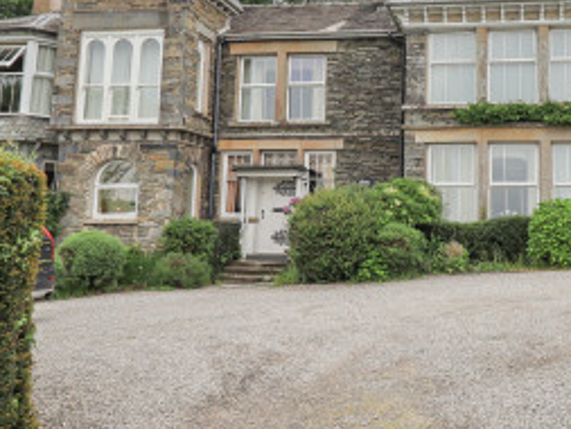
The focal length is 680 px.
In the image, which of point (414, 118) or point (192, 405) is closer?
point (192, 405)

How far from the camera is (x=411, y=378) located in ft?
20.6

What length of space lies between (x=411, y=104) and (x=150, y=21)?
23.1ft

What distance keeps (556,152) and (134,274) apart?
9888 millimetres

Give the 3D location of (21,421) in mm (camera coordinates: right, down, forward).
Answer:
(-1584, 1253, 4793)

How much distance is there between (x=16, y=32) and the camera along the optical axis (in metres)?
19.9

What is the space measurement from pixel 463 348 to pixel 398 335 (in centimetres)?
100

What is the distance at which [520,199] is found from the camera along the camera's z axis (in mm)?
15631

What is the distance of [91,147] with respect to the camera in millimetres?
18096

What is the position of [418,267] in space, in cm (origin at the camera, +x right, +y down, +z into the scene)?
(268, 104, 1339)

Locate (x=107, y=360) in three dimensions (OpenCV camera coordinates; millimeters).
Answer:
(-1749, 1449, 7649)

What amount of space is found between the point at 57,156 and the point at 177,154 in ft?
13.1

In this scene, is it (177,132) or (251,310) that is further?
(177,132)

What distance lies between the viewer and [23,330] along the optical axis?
4.76 m

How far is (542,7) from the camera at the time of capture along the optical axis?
15.3 meters

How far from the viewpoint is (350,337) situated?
26.3 feet

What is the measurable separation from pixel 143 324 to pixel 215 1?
38.5 ft

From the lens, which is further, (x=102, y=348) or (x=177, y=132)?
(x=177, y=132)

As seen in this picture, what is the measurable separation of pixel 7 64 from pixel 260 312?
1326 centimetres

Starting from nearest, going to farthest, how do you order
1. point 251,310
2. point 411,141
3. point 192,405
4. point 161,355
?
point 192,405 < point 161,355 < point 251,310 < point 411,141

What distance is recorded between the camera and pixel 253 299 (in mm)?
11761

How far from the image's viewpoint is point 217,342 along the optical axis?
822cm

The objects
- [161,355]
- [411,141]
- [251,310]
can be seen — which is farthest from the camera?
[411,141]
